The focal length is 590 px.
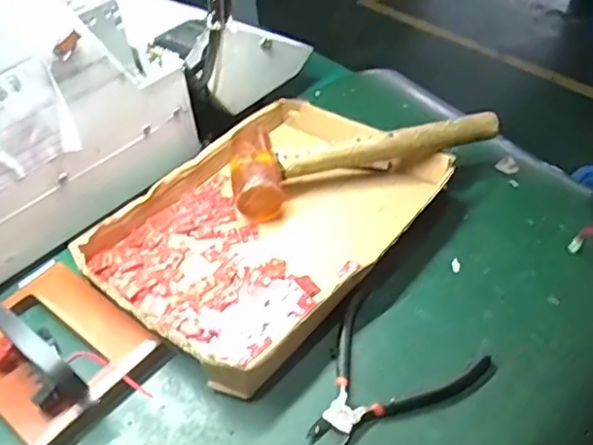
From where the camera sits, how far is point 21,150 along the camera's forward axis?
510 millimetres

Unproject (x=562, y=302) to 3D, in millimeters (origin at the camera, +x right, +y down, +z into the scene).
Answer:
(228, 69, 509)

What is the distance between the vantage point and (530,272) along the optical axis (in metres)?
0.527

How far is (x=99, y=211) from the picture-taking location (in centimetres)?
58.7

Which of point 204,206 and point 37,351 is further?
point 204,206

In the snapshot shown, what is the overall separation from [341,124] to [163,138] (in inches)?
7.75

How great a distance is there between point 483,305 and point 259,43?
1.237 feet

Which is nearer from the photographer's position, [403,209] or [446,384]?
[446,384]

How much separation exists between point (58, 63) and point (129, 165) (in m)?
0.132

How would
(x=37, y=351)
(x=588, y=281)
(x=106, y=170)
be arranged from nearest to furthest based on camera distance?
(x=37, y=351) → (x=588, y=281) → (x=106, y=170)

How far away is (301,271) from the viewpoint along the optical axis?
21.31 inches

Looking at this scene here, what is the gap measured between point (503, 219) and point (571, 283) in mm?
93

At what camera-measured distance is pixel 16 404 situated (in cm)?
46.1

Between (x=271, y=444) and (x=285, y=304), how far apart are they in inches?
4.83

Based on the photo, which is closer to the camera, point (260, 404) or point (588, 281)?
point (260, 404)

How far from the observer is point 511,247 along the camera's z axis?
54.7cm

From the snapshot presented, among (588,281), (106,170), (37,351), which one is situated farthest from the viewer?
(106,170)

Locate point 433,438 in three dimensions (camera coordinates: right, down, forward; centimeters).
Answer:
(9.9, 15.7, 43.1)

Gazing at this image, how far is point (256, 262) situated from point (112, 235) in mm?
142

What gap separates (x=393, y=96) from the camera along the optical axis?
2.614 ft

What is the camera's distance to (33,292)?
535 mm

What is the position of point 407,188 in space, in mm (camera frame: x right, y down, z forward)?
(115, -35, 613)

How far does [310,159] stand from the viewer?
59.7 centimetres
